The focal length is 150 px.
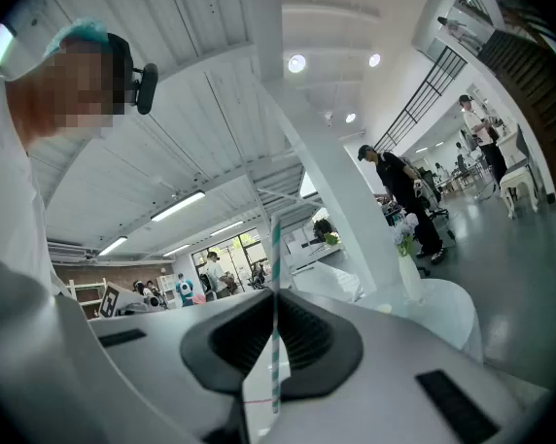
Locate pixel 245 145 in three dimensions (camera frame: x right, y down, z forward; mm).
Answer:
(-508, -1199, 2093)

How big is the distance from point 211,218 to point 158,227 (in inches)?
57.74

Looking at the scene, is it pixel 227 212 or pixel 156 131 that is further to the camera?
pixel 227 212

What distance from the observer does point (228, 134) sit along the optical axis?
1.775 metres

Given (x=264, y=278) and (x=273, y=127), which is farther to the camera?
(x=264, y=278)

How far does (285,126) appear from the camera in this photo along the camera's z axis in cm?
105.1

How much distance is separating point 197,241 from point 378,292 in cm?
511.2

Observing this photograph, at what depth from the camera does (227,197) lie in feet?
11.131

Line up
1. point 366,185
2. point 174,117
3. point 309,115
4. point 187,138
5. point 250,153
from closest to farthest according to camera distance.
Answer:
point 366,185 < point 309,115 < point 174,117 < point 187,138 < point 250,153

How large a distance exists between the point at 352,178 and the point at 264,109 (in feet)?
5.106

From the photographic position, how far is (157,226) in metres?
3.145

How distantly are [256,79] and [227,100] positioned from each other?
435mm

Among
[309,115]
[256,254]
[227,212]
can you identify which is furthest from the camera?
[256,254]

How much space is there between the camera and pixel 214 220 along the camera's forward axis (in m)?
4.089

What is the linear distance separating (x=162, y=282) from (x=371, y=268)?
6.266 metres

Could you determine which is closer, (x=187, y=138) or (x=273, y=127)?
(x=187, y=138)

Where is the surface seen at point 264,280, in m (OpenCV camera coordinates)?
(-0.463, 2.091, 5.076)

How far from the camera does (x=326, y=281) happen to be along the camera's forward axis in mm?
1595

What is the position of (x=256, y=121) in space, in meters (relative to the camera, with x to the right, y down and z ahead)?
(-0.297, -1.372, 1.752)

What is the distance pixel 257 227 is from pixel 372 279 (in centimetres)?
422.1

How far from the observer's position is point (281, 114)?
0.984 metres

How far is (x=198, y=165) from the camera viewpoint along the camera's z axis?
2076 millimetres

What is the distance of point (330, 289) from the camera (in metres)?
1.334
